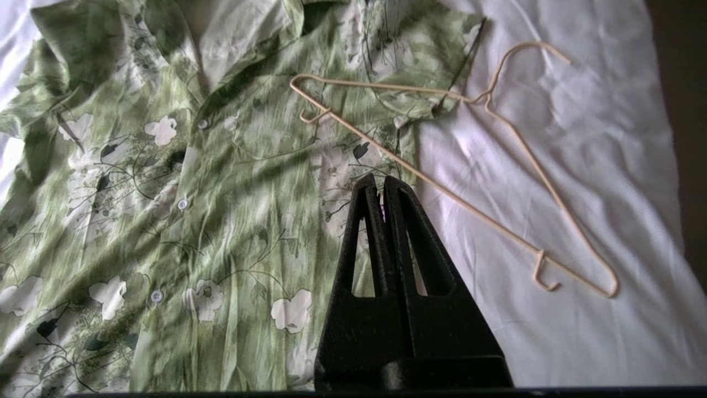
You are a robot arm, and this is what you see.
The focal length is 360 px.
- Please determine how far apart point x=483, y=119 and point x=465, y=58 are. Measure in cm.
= 8.2
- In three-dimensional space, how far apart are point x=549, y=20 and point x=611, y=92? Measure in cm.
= 11.5
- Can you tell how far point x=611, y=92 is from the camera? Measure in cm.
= 39.6
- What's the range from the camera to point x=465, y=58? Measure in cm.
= 42.2
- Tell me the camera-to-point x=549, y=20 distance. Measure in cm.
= 42.8
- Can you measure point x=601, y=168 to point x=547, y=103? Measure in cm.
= 9.2
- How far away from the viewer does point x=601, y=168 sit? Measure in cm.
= 36.8
